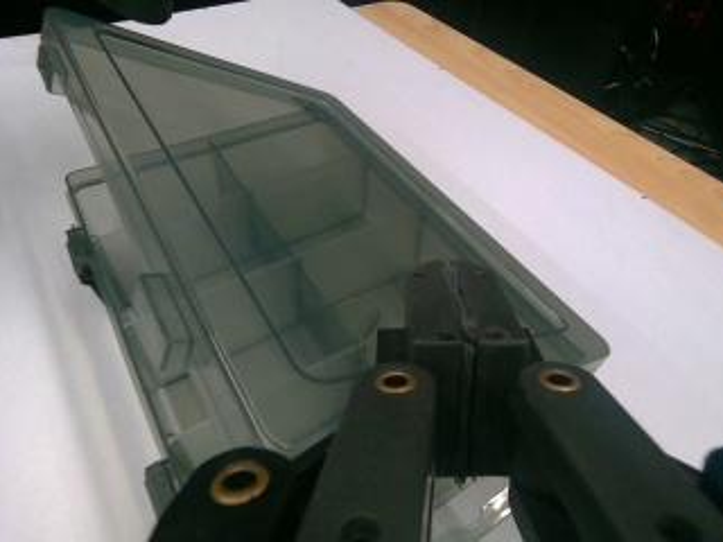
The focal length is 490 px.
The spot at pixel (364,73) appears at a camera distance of 39.2 cm.
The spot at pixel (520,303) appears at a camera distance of 17.6 cm.
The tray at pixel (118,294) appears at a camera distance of 17.8 cm.
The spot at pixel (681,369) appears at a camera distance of 20.6 cm.
